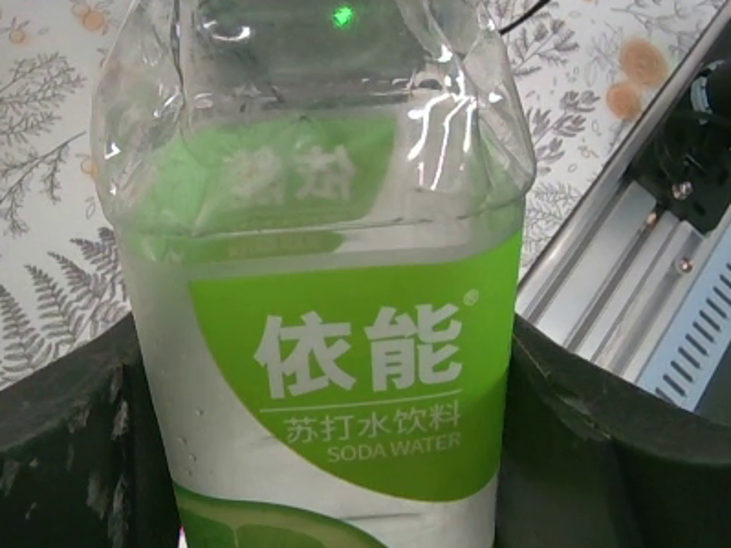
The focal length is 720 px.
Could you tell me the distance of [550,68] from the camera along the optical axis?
49.1 centimetres

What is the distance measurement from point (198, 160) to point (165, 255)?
0.041ft

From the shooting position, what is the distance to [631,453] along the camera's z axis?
6.5 cm

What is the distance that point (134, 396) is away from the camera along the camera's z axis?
0.098 m

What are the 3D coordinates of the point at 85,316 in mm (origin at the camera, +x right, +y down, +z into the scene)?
(-142, 21, 359)

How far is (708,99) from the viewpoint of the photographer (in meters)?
0.499

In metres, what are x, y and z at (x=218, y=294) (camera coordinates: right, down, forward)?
(-0.018, 0.002, 0.086)

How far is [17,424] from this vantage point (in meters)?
0.077

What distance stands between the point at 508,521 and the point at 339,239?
0.054 metres

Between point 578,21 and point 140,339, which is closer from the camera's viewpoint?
point 140,339

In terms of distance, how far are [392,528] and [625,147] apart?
1.458 feet

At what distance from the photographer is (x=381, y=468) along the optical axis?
10.0 cm

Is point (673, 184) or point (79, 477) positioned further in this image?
point (673, 184)

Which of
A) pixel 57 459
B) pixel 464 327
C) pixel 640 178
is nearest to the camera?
pixel 57 459

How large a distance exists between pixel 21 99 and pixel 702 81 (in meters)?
0.446

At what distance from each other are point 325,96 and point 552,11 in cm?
47.7

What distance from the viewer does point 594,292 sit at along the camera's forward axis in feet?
1.499

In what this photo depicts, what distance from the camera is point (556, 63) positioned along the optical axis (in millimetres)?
494

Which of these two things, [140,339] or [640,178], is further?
[640,178]

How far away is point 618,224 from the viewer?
476 millimetres

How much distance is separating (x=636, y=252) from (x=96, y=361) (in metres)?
0.432

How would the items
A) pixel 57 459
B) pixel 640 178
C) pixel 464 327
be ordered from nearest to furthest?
1. pixel 57 459
2. pixel 464 327
3. pixel 640 178

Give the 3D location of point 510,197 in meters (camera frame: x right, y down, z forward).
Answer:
(0.018, -0.010, 0.091)
